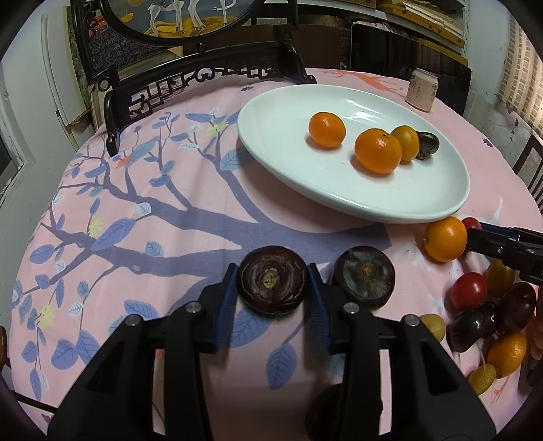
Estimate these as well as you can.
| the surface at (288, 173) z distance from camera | 12.9 centimetres |
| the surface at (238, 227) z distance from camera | 15.1 centimetres |
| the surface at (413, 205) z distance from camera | 15.2 centimetres |
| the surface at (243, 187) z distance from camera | 17.6 centimetres |
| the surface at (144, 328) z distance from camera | 6.3 centimetres |
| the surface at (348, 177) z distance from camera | 17.2 centimetres |
